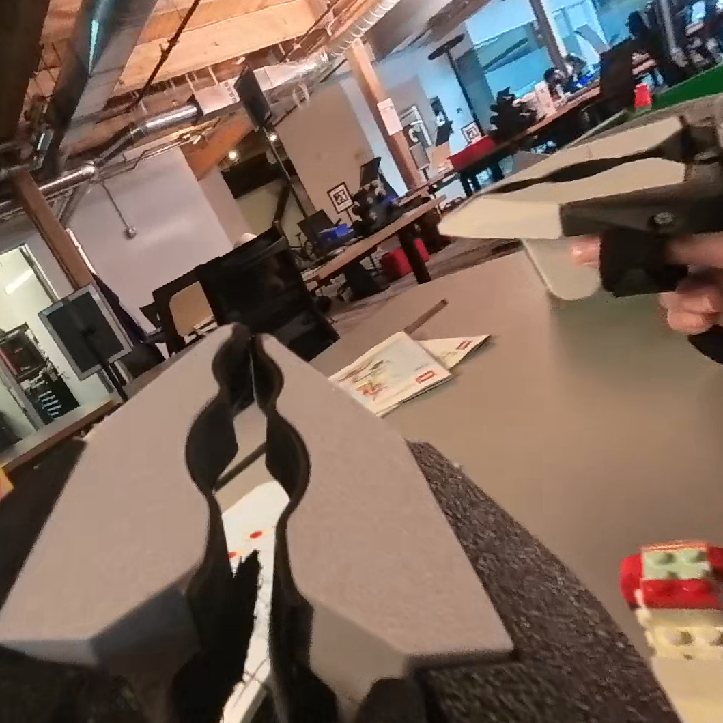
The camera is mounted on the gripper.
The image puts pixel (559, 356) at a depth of 41.3 cm.
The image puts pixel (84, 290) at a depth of 196.5 cm.
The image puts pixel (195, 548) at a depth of 7.1 cm.
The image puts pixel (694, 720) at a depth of 14.4 cm.
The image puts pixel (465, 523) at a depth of 8.4 cm.
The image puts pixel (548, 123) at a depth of 440.3 cm.
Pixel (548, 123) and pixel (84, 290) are 363.7 cm apart.
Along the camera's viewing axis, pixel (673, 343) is 36.0 cm out.
